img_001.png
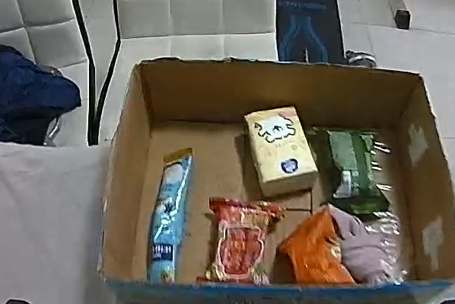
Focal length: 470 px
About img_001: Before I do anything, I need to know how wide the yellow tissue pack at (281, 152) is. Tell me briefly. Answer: 64 mm
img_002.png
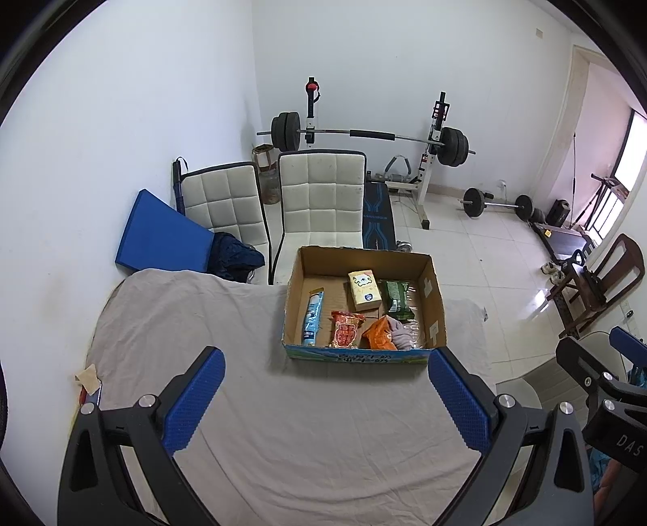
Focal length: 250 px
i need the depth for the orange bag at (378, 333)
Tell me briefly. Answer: The depth is 491 mm.
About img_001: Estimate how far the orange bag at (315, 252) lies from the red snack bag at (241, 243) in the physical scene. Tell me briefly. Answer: Roughly 74 mm.
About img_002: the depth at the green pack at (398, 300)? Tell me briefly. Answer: That's 542 mm.
